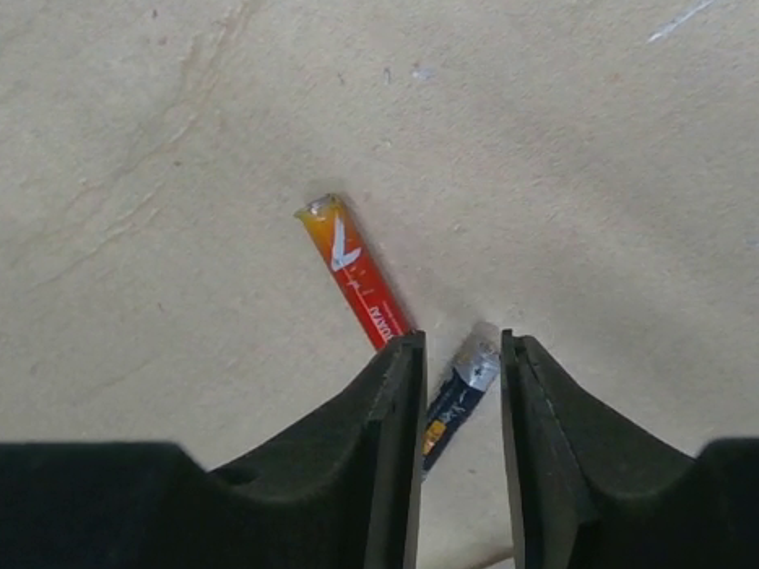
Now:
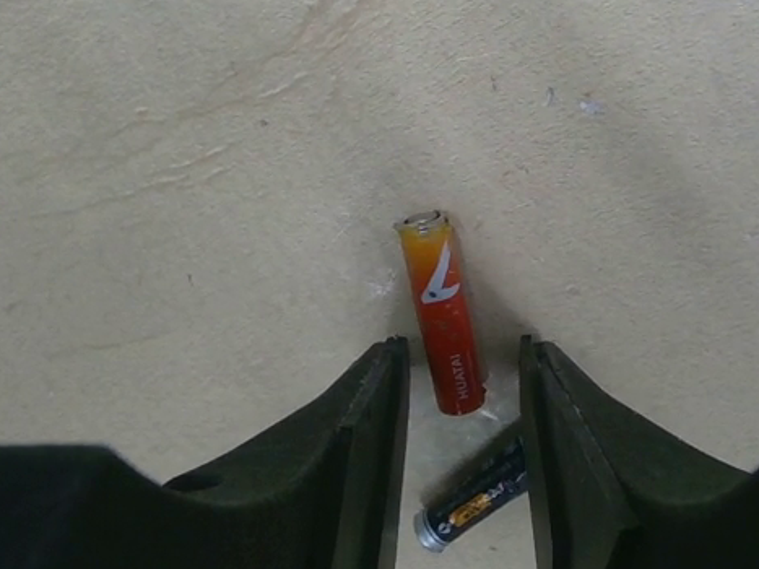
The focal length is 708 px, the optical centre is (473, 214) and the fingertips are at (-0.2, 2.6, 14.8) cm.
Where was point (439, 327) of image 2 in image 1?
[353, 287]
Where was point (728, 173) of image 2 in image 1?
[551, 94]
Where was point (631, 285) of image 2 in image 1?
[505, 211]
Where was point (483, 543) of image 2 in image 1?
[462, 467]
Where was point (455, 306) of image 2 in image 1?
[362, 267]
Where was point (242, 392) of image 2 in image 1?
[229, 390]
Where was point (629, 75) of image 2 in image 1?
[444, 39]
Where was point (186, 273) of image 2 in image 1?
[156, 303]
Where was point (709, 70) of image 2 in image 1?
[505, 16]
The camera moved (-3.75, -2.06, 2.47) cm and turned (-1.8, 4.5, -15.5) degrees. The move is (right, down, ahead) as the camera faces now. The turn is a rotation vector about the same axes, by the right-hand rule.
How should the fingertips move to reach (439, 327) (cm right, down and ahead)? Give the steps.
Match in image 1: (353, 287)
Lens distortion: small
Corrected for the turn = (353, 287) rotated by (1.8, -4.5, 15.5) degrees = (283, 223)
Parallax in x = 283 - 439 = -156 px
Pixels from centre = 283 - 473 = -190 px
Depth = (focal length * move right - pixels from centre * move ahead) / parallax = (708 * (-3.75) - (-190) * 2.47) / (-156) = (-2655 - (-469.3)) / (-156) = -2185.7 / (-156) = 14.0 cm
Right of the camera = (x - centre x) * depth / focal length = (439 - 473) * 14.0 / 708 = -0.7 cm
Down from the camera = (y - centre y) * depth / focal length = (327 - 214) * 14.0 / 708 = 2.2 cm
Offset = (right, down, depth) - fingertips = (-0.7, 2.2, 14.0) - (-0.2, 2.6, 14.8) = (-0.5, -0.4, -0.8) cm
Between the fingers? yes
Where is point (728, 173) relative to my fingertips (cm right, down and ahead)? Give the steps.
Match in image 1: (551, 94)
Lens distortion: small
Corrected for the turn = (551, 94) rotated by (1.8, -4.5, 15.5) degrees = (528, 90)
Parallax in x = 528 - 728 = -200 px
Pixels from centre = 528 - 473 = 55 px
Depth = (focal length * move right - pixels from centre * move ahead) / parallax = (708 * (-3.75) - 55 * 2.47) / (-200) = (-2655 - 135.85) / (-200) = -2790.85 / (-200) = 14.0 cm
Right of the camera = (x - centre x) * depth / focal length = (728 - 473) * 14.0 / 708 = 5.0 cm
Down from the camera = (y - centre y) * depth / focal length = (173 - 214) * 14.0 / 708 = -0.8 cm
Offset = (right, down, depth) - fingertips = (5.0, -0.8, 14.0) - (-0.2, 2.6, 14.8) = (5.2, -3.4, -0.8) cm
Between the fingers? no
